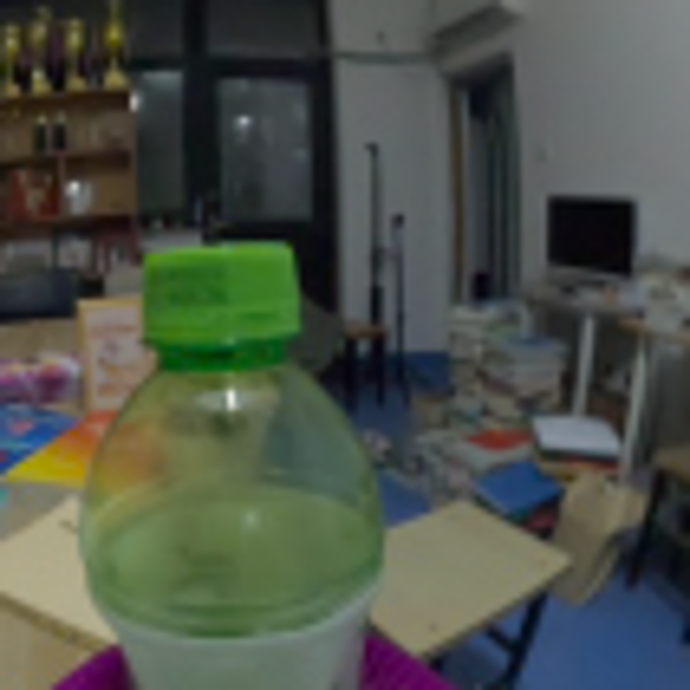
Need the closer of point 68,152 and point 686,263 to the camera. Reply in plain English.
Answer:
In the depth comparison of point 68,152 and point 686,263, the closer one is point 686,263.
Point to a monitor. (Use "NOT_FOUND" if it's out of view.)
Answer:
589,244
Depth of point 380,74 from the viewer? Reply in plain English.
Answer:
Along the camera's viewing axis, point 380,74 is 3.46 m out.
